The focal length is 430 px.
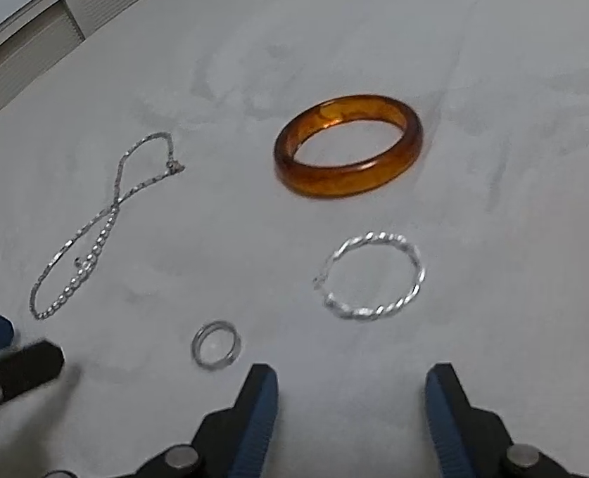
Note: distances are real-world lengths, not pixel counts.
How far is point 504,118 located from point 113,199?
0.23 metres

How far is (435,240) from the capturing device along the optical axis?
6.40 inches

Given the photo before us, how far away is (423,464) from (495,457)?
0.05 meters

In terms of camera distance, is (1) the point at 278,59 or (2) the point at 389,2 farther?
(2) the point at 389,2

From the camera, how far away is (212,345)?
165mm

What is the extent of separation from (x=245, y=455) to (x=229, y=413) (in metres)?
0.01

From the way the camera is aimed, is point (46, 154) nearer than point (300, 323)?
No

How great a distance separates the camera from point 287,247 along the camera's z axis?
18.5cm

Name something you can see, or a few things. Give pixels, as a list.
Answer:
- amber bangle [349,154]
- small silver ring [215,343]
- twisted silver bracelet [370,276]

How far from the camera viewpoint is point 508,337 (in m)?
0.13

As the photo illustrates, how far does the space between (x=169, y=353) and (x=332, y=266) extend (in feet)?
0.25

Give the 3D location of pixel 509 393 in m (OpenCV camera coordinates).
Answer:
(0.066, 0.048, 0.116)

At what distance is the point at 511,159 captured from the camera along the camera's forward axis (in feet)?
0.58

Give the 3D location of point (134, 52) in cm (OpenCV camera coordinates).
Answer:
(-20.7, -23.4, 48.4)

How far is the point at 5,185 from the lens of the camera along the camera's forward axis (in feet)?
1.20

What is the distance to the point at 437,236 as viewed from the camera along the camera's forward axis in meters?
0.16

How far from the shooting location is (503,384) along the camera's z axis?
118 mm

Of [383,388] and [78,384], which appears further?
[78,384]
